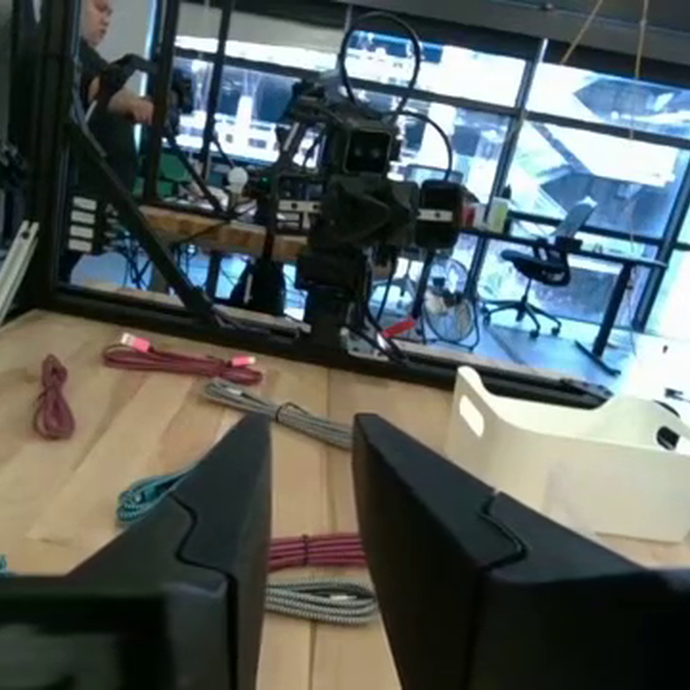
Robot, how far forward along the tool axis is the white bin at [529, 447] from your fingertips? 31.2 centimetres forward.
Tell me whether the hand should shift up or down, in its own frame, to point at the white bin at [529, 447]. Go down.
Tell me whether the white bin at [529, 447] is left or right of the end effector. It's right for the white bin at [529, 447].
